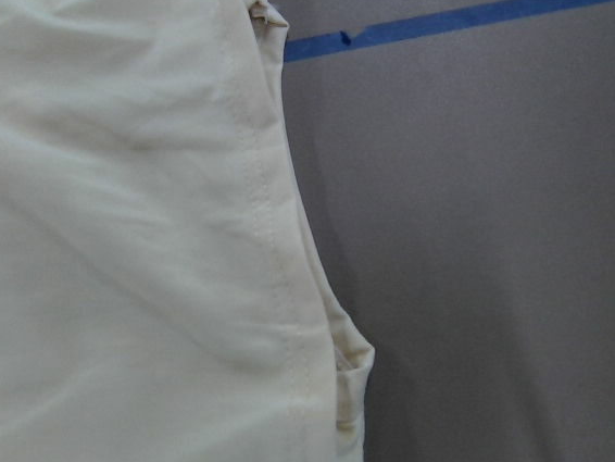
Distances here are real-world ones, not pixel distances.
| dist the point at (67, 449) to the point at (279, 383) | 8.9 cm |
| dist the point at (264, 164) to the point at (247, 452) | 11.7 cm |
| dist the point at (614, 297) to the point at (208, 1) | 21.8 cm |
| the point at (264, 164) depth from viewpoint | 21.6 cm |
| camera range to the point at (548, 459) | 19.0 cm |
| more distant of the point at (247, 452) / the point at (208, 1) | the point at (208, 1) |
| camera-to-point at (279, 383) distance | 20.1 cm |
